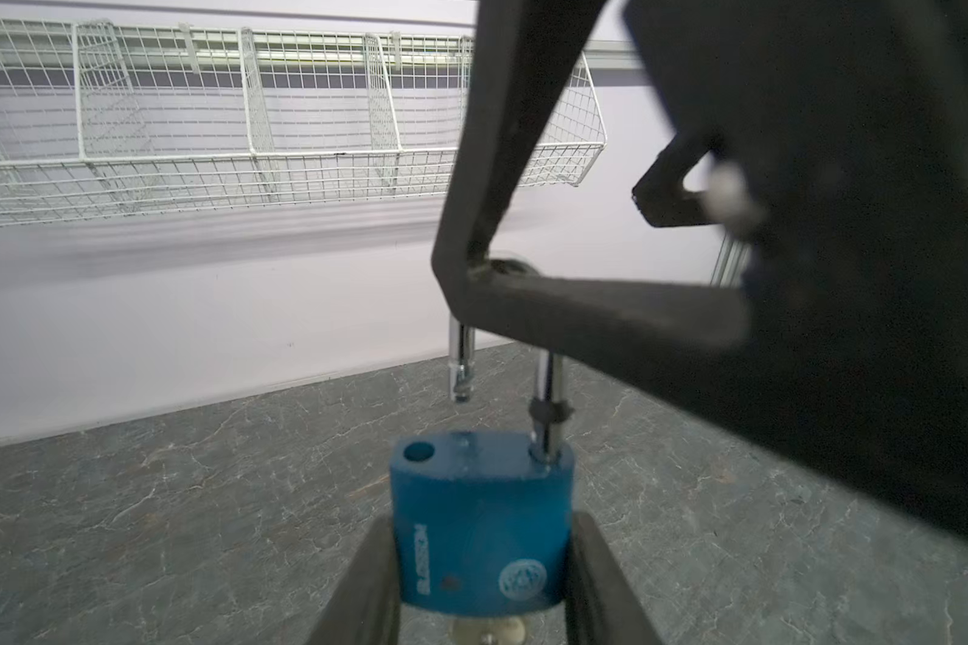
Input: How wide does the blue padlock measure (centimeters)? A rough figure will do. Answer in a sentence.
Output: From the image, the width of the blue padlock is estimated at 4 centimetres.
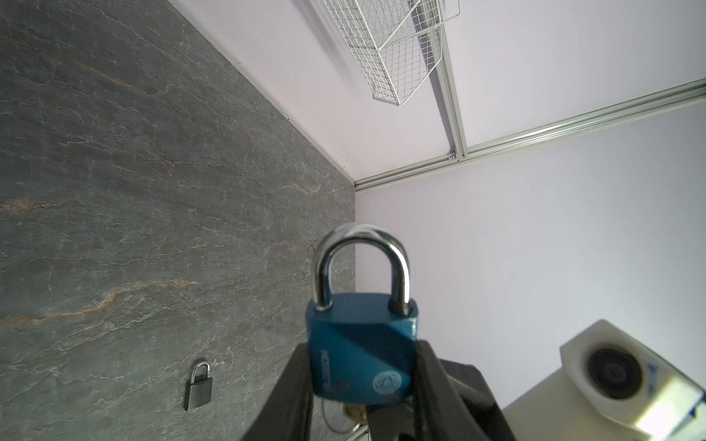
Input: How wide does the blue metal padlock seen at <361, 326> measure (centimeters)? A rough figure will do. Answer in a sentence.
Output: From the image, the width of the blue metal padlock seen at <361, 326> is estimated at 4 centimetres.
